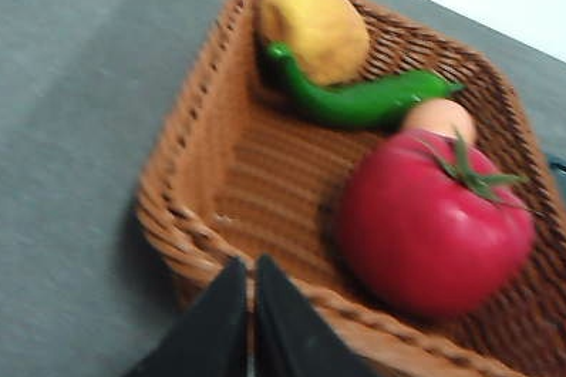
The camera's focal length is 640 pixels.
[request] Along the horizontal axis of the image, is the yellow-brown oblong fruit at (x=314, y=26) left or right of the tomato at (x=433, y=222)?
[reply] left
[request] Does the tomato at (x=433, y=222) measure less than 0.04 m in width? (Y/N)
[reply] N
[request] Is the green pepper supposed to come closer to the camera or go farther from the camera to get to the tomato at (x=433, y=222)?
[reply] closer
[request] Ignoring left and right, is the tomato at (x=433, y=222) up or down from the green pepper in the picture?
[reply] down
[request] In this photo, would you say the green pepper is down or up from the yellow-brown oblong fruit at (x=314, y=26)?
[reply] down
